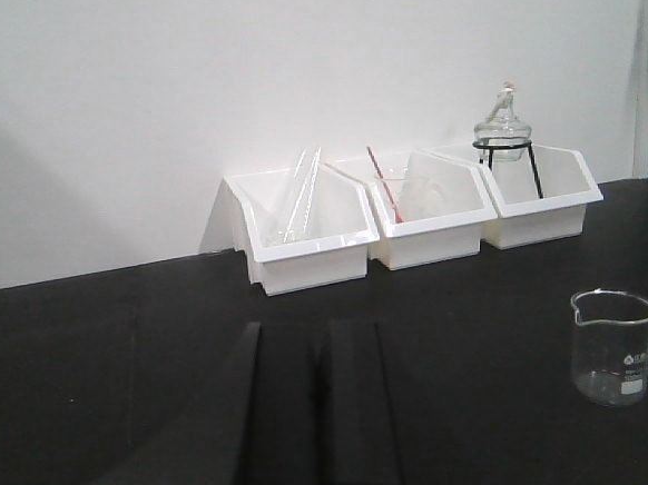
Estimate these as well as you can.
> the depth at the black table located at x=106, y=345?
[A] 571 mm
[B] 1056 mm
A
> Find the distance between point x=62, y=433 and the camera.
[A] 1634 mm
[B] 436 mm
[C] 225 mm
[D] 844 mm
B
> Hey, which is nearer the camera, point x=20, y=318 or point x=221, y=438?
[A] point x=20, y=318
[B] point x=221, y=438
B
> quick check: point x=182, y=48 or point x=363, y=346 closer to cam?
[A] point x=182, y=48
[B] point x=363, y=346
B
